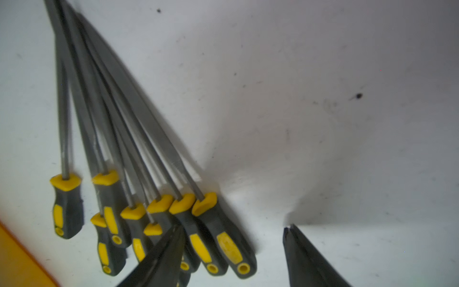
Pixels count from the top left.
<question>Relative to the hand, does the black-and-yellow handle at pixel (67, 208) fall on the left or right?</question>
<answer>Left</answer>
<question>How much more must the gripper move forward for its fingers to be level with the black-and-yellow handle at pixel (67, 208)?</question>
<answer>0.030 m</answer>
